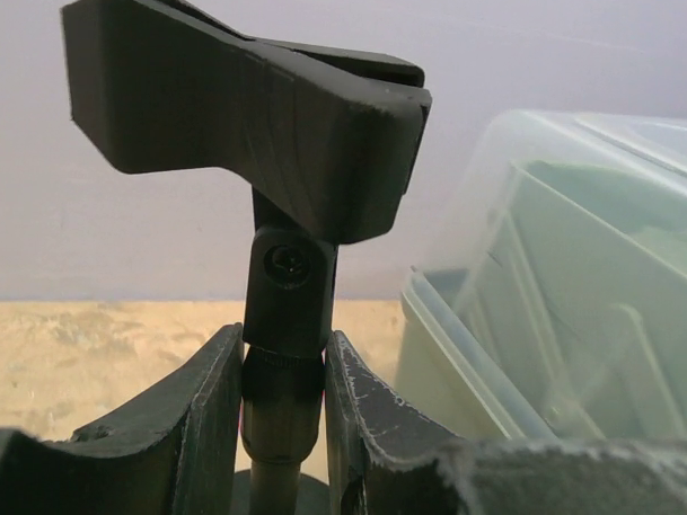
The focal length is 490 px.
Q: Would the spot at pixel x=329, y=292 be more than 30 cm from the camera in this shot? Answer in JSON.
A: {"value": false}
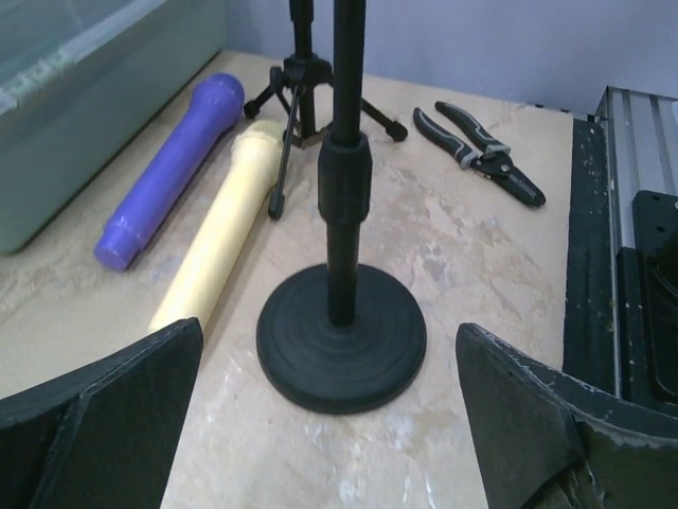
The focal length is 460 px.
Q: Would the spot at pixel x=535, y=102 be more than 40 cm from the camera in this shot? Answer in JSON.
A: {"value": true}
